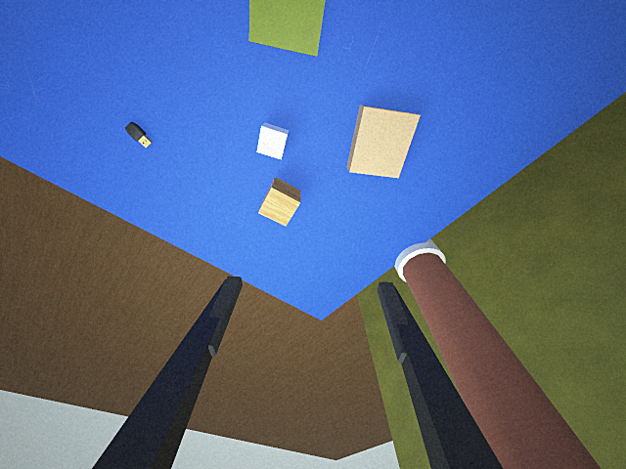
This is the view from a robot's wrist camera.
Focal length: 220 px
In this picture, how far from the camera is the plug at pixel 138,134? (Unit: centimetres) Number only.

30.0

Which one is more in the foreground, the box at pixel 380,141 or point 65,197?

box at pixel 380,141

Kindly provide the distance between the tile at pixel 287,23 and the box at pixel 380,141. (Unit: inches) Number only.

6.6

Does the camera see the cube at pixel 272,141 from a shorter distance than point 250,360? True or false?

True.

